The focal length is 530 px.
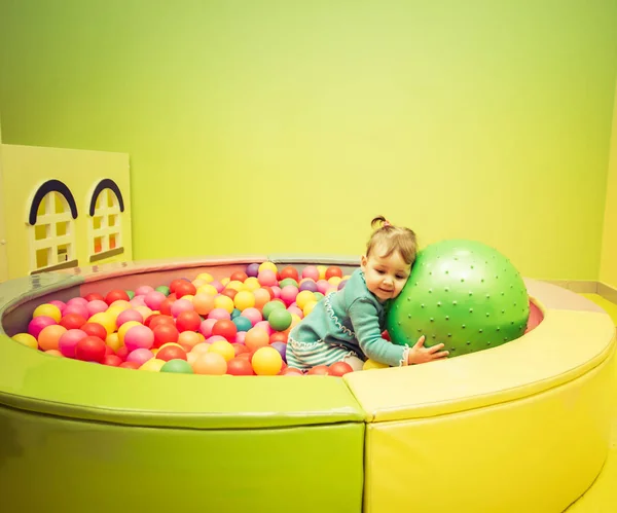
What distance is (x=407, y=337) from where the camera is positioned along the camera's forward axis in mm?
1386

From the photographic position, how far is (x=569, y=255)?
3389 millimetres

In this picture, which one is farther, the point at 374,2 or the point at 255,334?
the point at 374,2

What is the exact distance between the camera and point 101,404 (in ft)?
2.85

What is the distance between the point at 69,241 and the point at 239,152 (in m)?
1.21

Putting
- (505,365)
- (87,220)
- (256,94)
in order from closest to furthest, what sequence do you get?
(505,365) → (87,220) → (256,94)

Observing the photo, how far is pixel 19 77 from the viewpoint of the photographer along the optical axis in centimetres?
355

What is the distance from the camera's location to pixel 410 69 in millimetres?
3262

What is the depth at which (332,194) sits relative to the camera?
3.42 meters

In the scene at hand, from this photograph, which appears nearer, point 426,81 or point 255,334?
point 255,334

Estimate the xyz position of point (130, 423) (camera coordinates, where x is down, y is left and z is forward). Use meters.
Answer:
(0.27, 0.29, 0.86)

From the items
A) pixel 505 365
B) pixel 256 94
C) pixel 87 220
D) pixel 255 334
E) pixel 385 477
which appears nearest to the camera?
pixel 385 477

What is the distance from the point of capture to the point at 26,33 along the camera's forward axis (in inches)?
137

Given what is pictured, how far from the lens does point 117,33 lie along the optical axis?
339 centimetres

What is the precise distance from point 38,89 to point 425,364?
3.47 meters

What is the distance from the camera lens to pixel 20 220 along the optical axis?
7.65ft

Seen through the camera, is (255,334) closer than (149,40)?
Yes

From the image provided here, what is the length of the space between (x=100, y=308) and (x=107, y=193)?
1.34 metres

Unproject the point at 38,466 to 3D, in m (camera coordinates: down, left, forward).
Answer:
(0.35, 0.45, 0.89)

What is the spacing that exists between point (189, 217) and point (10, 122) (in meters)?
1.42

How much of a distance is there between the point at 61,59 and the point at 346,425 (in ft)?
11.5

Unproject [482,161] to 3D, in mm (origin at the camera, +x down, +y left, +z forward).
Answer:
(-593, -1092, 3316)

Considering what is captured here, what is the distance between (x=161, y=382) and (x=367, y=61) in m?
2.80
